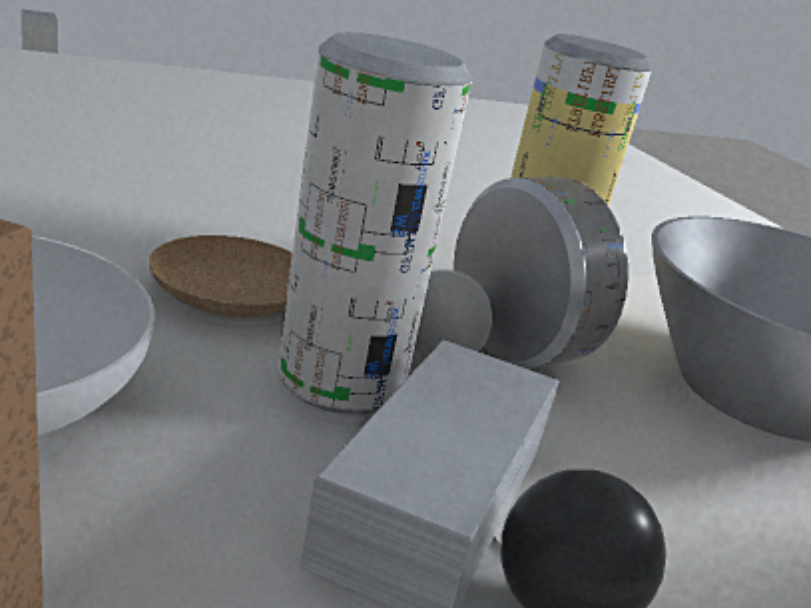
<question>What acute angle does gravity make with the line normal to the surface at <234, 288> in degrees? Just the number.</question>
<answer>0</answer>
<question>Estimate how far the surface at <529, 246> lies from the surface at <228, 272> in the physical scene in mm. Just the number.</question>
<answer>151</answer>
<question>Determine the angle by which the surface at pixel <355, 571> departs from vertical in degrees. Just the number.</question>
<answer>0</answer>
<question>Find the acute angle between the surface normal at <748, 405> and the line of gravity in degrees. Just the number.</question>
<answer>57</answer>
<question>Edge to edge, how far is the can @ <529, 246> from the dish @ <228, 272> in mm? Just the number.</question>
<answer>66</answer>
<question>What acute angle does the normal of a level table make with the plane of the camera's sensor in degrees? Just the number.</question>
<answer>24</answer>
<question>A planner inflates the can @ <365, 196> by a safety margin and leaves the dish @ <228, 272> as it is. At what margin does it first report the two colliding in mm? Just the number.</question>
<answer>25</answer>
